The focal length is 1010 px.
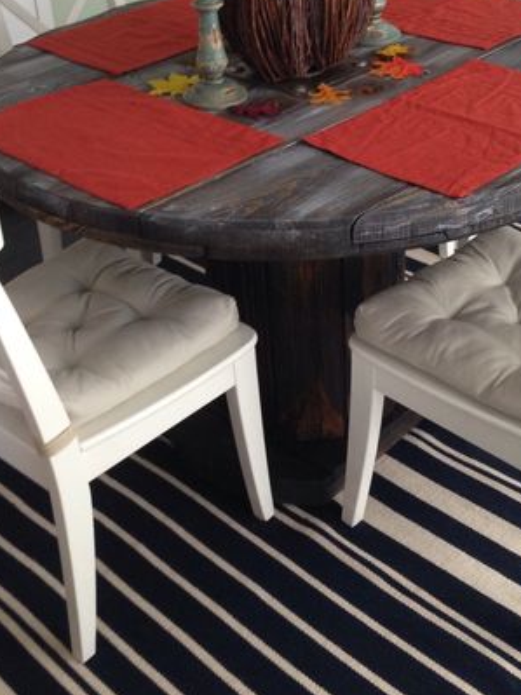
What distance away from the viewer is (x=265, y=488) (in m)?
1.89

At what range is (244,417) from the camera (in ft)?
5.70

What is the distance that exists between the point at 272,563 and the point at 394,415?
0.42 metres

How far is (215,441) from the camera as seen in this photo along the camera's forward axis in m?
2.07

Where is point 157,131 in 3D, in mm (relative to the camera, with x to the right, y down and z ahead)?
(-161, -338, 1575)

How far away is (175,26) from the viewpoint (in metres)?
1.98

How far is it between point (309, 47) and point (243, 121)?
167mm

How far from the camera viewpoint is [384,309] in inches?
64.4

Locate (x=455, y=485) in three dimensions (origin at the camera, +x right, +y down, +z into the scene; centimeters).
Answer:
(38, 27, 200)

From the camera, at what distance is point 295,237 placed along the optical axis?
1338 mm

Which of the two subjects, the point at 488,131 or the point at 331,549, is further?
the point at 331,549

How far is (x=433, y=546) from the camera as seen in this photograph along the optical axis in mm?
1876

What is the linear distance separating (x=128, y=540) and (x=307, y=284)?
585 millimetres

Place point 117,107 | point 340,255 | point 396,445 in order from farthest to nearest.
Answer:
1. point 396,445
2. point 117,107
3. point 340,255

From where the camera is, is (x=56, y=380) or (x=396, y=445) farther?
(x=396, y=445)

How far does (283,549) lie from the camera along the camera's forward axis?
1.89 m

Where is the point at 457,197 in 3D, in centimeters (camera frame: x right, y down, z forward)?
(27, -20, 135)

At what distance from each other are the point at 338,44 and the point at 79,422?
2.41 ft

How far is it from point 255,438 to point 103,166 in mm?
565

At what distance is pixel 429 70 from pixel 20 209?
0.74 meters

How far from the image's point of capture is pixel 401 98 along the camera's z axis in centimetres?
163

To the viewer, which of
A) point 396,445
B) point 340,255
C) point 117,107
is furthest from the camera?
point 396,445

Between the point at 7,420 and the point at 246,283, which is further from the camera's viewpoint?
the point at 246,283
